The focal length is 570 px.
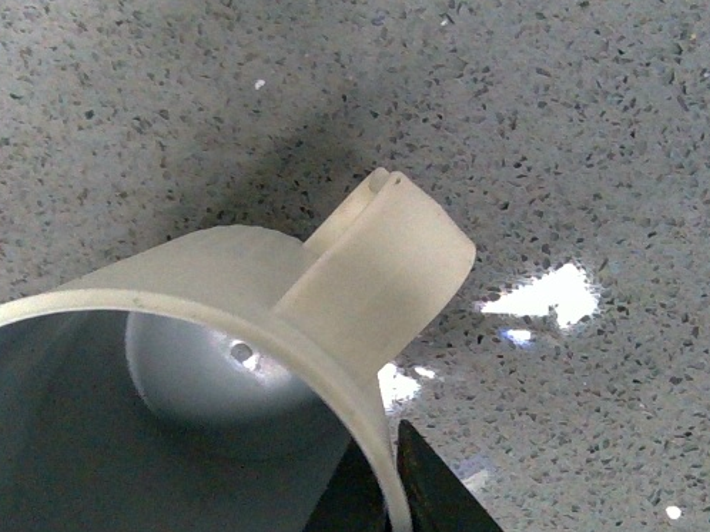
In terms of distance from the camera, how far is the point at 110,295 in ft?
0.219

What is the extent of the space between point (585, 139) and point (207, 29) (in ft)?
0.371

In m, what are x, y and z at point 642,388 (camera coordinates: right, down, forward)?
(0.087, 0.037, 0.174)

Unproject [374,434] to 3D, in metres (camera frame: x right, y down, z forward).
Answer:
(0.002, 0.022, 0.073)

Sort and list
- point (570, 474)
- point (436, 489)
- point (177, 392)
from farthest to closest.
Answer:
point (570, 474), point (177, 392), point (436, 489)

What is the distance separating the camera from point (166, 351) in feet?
0.513

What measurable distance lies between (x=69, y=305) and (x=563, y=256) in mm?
141

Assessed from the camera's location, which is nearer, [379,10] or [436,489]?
[436,489]

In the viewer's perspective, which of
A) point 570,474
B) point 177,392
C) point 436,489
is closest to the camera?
point 436,489

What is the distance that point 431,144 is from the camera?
0.168 m

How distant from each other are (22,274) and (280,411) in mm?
99

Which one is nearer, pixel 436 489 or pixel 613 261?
pixel 436 489

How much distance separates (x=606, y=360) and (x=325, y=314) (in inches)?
4.73

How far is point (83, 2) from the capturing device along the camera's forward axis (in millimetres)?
169

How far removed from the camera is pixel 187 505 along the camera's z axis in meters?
0.136

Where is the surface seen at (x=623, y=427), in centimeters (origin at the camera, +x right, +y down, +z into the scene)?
(8.3, 5.0, 17.6)

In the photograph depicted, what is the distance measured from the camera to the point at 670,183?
16.6 centimetres

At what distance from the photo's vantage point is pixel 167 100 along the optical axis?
0.561 feet

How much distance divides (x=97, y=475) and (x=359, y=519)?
0.083 m

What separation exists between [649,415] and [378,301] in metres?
0.127

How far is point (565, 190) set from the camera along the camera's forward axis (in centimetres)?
16.8

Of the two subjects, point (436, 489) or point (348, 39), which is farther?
point (348, 39)

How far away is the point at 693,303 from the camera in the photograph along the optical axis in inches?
6.69
